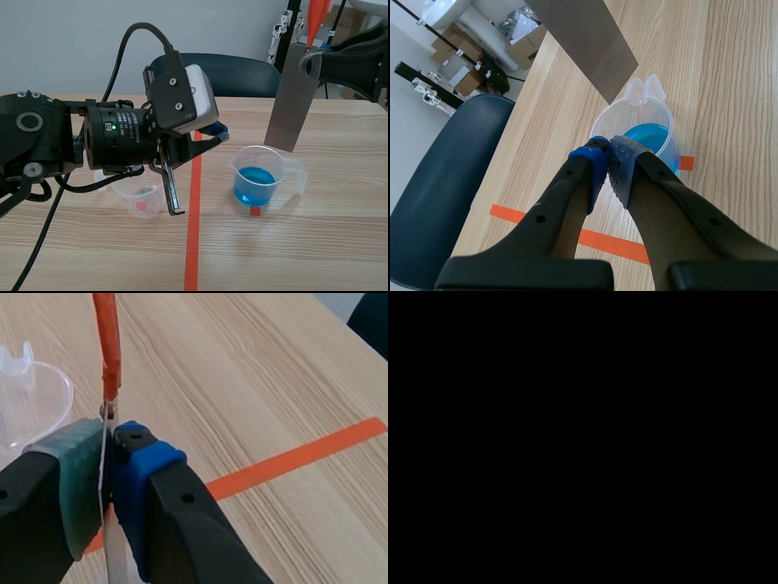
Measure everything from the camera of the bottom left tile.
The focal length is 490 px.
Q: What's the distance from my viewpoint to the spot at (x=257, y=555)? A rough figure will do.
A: The spot at (x=257, y=555) sits about 39 cm away.
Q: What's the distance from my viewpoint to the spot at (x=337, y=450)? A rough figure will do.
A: The spot at (x=337, y=450) sits about 46 cm away.
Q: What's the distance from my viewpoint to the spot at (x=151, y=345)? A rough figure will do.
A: The spot at (x=151, y=345) sits about 54 cm away.
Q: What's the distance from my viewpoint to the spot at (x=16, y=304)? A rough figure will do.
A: The spot at (x=16, y=304) sits about 58 cm away.
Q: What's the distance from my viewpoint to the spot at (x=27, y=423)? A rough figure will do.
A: The spot at (x=27, y=423) sits about 43 cm away.
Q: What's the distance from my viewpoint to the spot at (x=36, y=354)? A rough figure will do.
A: The spot at (x=36, y=354) sits about 53 cm away.
